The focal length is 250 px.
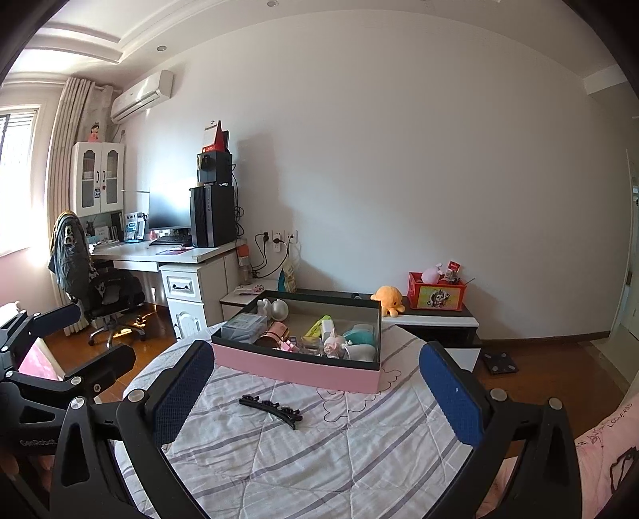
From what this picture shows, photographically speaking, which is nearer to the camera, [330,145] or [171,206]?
[330,145]

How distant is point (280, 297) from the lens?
58.5 cm

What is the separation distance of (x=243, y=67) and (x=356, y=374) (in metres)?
2.049

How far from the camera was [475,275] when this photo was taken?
1378 millimetres

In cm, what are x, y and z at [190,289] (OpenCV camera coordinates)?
(-66.2, 8.5, 119.4)

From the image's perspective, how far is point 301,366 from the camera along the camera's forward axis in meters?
0.347

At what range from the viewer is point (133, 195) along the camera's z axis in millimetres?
1790

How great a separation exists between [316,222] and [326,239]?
0.126 m

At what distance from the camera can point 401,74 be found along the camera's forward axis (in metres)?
1.140

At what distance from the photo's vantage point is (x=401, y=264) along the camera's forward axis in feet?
4.819

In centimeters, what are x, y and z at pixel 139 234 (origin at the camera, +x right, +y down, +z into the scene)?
(-157.0, -35.2, 178.5)

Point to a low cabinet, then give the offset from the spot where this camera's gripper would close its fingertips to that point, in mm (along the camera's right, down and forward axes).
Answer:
(431, 319), offset (616, 208, 1053)

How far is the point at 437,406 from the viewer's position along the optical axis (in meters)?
0.285

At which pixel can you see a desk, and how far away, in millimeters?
(168, 260), 1178 millimeters

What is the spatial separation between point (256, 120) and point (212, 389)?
165.1 cm

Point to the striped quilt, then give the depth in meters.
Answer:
[320,447], 0.240 meters

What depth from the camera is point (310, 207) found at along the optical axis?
4.894 feet

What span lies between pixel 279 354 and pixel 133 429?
0.317m

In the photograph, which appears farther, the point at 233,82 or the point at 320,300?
the point at 233,82

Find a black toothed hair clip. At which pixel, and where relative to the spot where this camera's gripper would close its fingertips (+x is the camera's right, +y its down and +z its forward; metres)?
(270, 408), offset (-0.061, 0.146, 0.165)

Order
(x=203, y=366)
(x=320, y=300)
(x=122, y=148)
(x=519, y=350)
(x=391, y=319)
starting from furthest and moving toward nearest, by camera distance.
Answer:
(x=122, y=148), (x=519, y=350), (x=391, y=319), (x=320, y=300), (x=203, y=366)
